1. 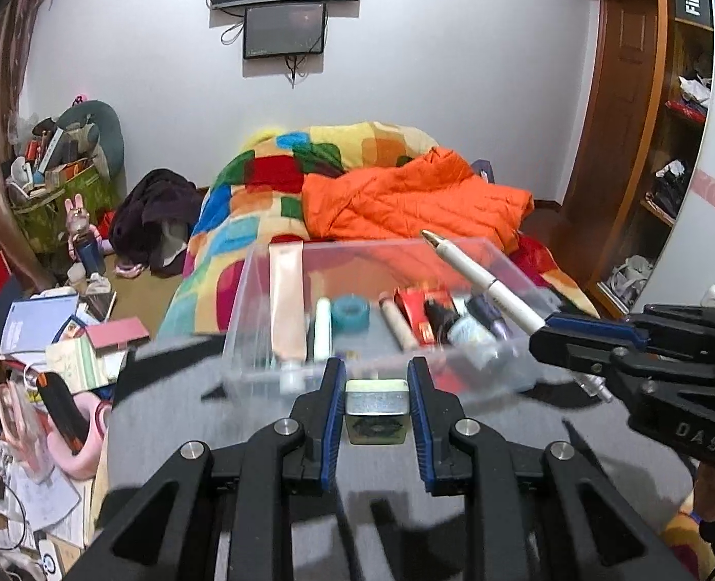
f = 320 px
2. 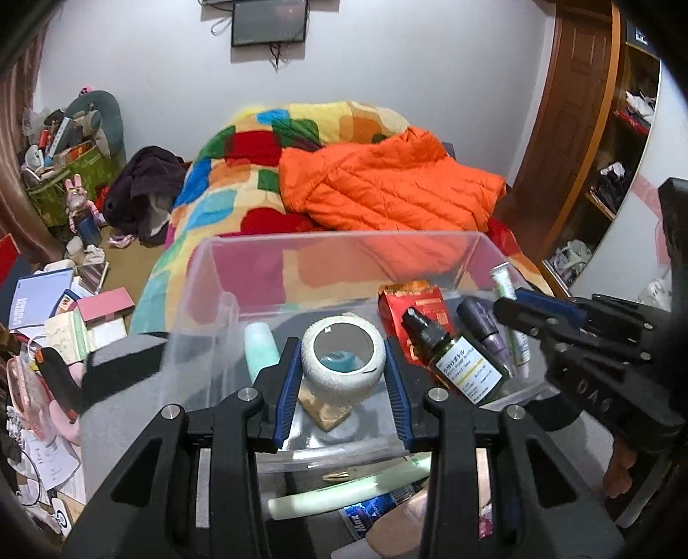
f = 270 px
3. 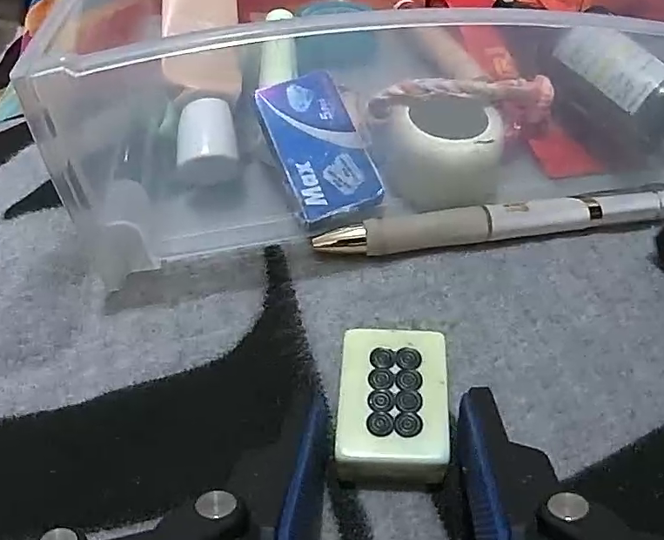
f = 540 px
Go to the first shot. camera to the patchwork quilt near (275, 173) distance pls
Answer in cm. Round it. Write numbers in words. seventy-seven centimetres
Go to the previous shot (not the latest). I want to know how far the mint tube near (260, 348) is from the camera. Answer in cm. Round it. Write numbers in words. nineteen centimetres
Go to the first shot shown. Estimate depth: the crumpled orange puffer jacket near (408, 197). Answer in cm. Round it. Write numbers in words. sixty-two centimetres
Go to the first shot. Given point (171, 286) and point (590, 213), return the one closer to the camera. point (171, 286)
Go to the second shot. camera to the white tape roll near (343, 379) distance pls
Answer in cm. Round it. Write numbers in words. ten centimetres
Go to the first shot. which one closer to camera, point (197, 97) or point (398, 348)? point (398, 348)
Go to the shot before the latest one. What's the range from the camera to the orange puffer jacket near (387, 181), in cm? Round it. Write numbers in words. forty-nine centimetres
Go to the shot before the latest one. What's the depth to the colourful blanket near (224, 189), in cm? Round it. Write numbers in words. fifty-five centimetres
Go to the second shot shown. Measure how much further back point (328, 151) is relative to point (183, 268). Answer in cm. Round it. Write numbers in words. eighteen centimetres
